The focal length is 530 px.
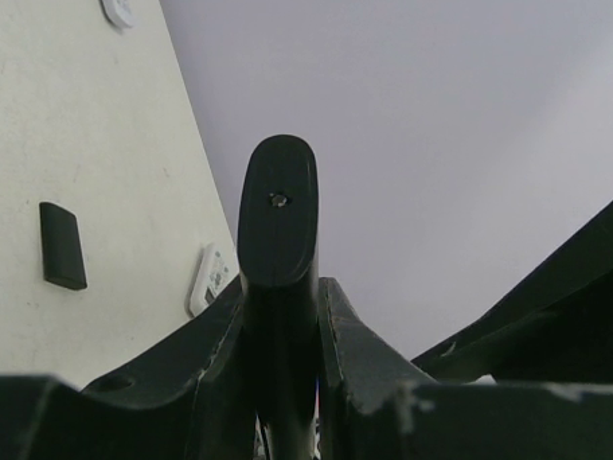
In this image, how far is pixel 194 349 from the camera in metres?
0.090

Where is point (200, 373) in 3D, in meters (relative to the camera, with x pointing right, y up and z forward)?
(-0.016, -0.021, 0.079)

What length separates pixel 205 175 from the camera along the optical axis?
79.7 cm

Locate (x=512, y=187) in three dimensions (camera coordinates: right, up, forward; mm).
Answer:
(310, 64, 792)

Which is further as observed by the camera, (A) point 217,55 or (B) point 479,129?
(A) point 217,55

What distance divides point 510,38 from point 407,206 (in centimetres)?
29.6

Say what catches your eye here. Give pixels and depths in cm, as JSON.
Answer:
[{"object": "small white remote", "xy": [210, 279], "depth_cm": 62.5}]

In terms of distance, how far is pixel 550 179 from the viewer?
2.571 feet

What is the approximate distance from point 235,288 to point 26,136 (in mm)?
347

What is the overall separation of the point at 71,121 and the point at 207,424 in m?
0.467

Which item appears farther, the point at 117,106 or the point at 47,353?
the point at 117,106

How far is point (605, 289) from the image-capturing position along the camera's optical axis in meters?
0.207

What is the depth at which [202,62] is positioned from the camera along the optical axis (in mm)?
869

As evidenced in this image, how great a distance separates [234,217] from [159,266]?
0.313m

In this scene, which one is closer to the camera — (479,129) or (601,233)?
(601,233)

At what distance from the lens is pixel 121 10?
62.0cm

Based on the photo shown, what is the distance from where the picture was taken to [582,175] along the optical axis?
0.777 m

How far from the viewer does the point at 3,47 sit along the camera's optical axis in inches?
15.94
